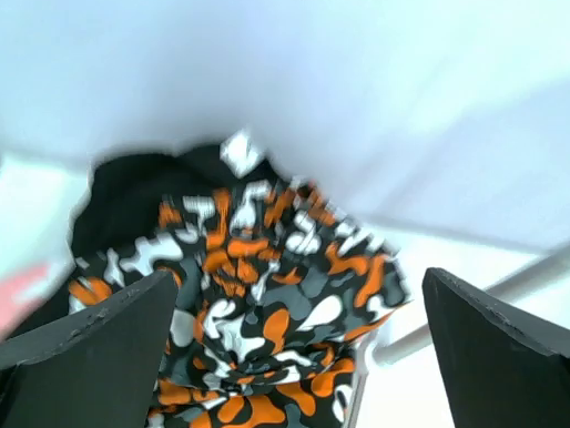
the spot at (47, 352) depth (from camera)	3.1 inches
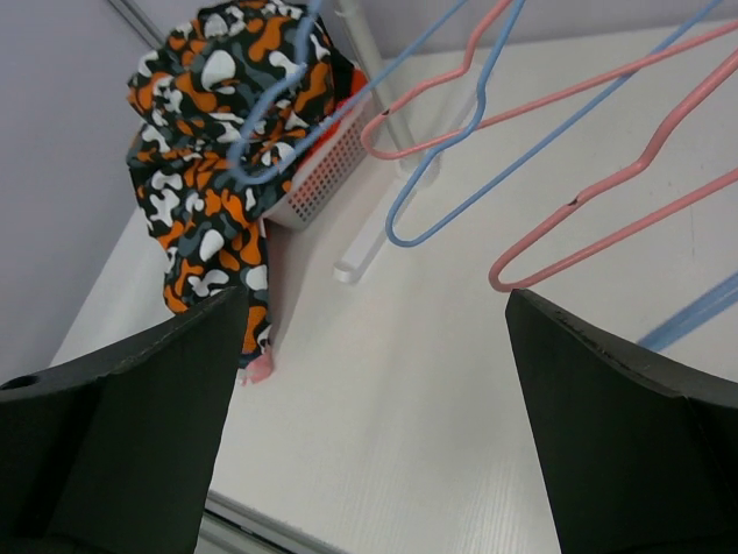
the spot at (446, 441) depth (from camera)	13.6 inches
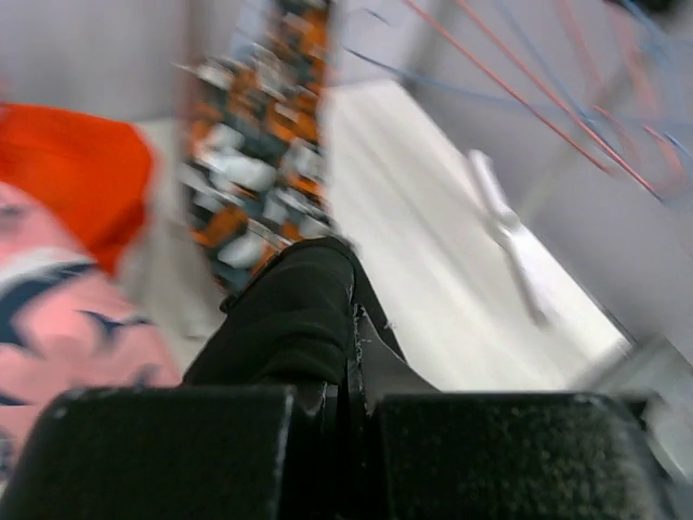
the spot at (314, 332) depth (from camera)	4.3 inches
